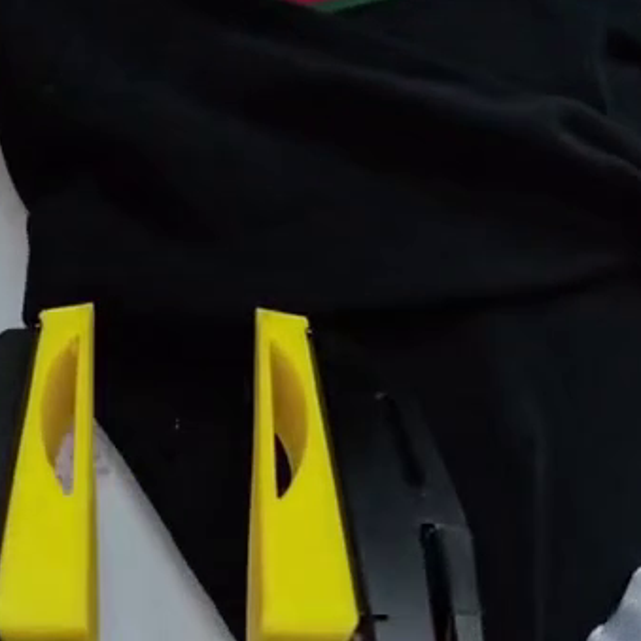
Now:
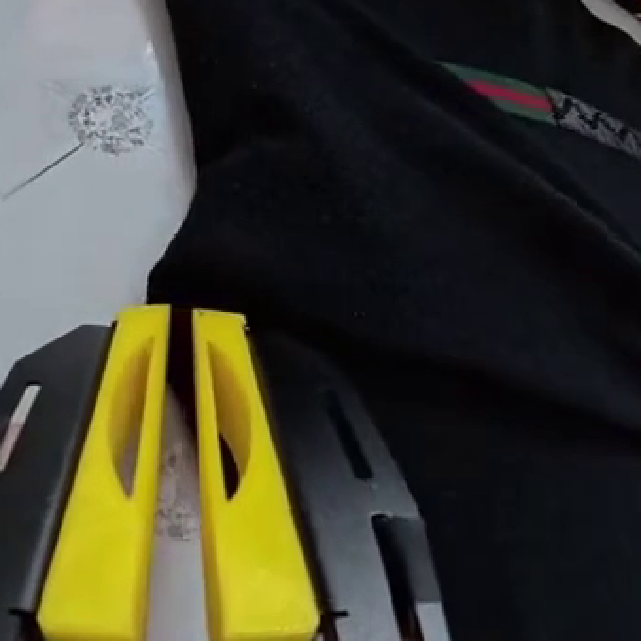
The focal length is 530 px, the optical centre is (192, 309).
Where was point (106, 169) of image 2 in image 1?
out of view
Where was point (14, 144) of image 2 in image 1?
out of view
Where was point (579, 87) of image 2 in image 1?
out of view
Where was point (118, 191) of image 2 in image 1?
out of view
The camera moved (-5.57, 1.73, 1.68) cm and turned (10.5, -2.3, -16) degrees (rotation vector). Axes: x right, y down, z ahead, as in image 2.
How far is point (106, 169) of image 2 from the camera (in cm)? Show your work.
Match in image 1: out of view, so can't triangulate
Depth by eye ~ 20.2 cm
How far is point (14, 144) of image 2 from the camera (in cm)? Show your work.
Match in image 1: out of view, so can't triangulate
Depth by eye ~ 19.5 cm
